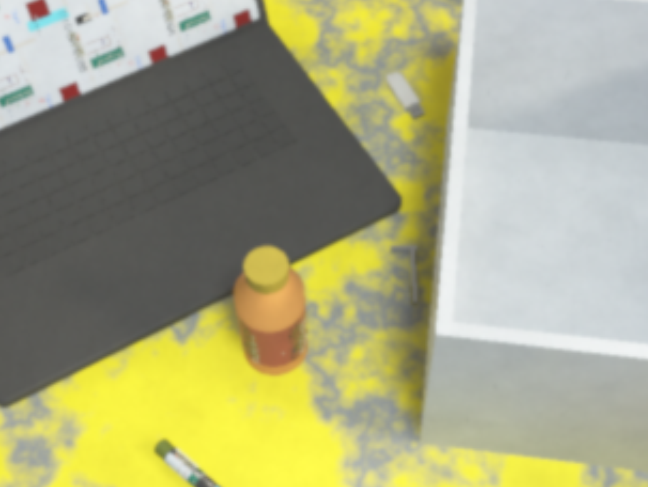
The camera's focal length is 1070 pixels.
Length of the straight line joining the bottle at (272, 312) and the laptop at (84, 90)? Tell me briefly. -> Close to 321 millimetres.
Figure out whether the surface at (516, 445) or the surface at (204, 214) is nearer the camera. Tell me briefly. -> Should be the surface at (516, 445).
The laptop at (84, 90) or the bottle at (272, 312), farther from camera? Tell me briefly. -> The laptop is farther.
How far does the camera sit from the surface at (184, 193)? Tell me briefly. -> Roughly 883 millimetres.
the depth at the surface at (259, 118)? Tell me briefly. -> 924 millimetres, roughly.
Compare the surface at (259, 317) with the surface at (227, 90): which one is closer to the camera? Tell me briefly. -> It's the surface at (259, 317).
